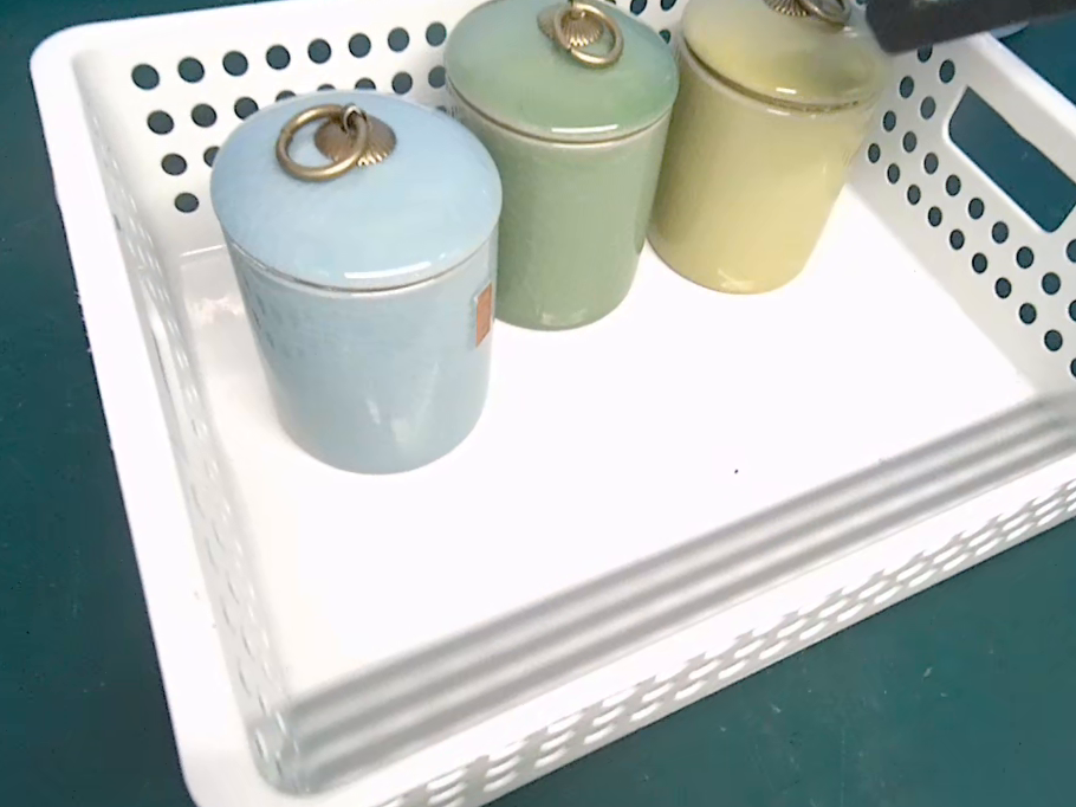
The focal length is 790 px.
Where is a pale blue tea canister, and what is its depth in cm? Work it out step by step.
Position in the image: (352, 188)
Endpoints: (249, 315), (495, 238)
Size in the image = sqrt((495 - 249)**2 + (315 - 238)**2) = 258 px
Physical size ~ 7.1 cm
Depth = focal length * physical size / size in the image = 790 * 7.1 / 258 = 21.7 cm
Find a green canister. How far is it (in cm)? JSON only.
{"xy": [565, 79], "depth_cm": 24.2}
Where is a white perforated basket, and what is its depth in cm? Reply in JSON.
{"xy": [731, 464], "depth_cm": 28.5}
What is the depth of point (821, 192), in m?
0.295
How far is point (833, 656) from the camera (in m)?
0.253
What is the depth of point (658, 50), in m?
0.258
